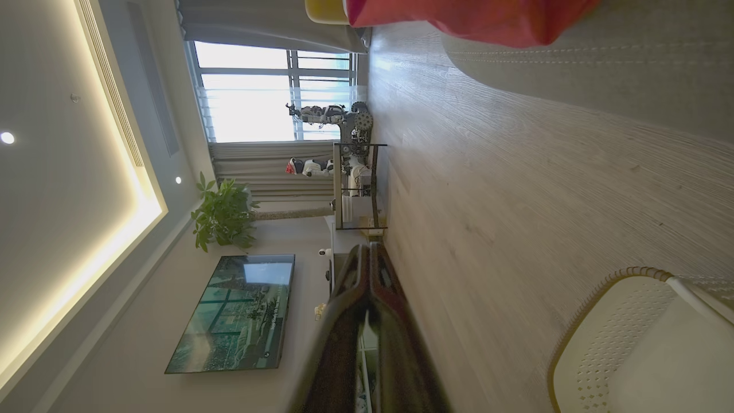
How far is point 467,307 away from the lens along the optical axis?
1.024 metres

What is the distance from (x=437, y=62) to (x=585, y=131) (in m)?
0.835

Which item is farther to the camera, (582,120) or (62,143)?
(62,143)

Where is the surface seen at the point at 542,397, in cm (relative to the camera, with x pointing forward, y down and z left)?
(65.3, 45.3, -41.4)

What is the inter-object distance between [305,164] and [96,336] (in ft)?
7.775

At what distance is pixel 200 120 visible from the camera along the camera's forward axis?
3.373m

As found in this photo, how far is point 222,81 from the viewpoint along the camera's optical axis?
3.371 meters

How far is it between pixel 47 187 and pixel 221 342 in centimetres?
170.3

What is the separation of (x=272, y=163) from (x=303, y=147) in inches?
17.91

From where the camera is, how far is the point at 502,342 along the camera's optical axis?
0.816 metres

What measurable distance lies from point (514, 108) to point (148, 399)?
2.527 metres

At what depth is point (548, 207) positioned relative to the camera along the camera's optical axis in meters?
0.622

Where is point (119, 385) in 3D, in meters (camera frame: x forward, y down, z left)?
(1.830, 1.207, 1.649)

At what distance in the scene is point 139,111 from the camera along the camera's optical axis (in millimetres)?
2789

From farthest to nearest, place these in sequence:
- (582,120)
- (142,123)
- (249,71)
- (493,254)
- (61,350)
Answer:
(249,71) > (142,123) > (61,350) > (493,254) > (582,120)

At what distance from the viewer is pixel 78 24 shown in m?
2.169

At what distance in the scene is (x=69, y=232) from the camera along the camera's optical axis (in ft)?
7.061

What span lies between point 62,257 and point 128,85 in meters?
1.650

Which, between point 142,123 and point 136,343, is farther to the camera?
point 142,123

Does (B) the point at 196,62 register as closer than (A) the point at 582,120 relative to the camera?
No

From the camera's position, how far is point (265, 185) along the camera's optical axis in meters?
3.725

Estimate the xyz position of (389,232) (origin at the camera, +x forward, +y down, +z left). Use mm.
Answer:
(2395, 233, -194)

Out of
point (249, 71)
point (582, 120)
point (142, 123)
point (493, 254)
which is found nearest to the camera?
point (582, 120)
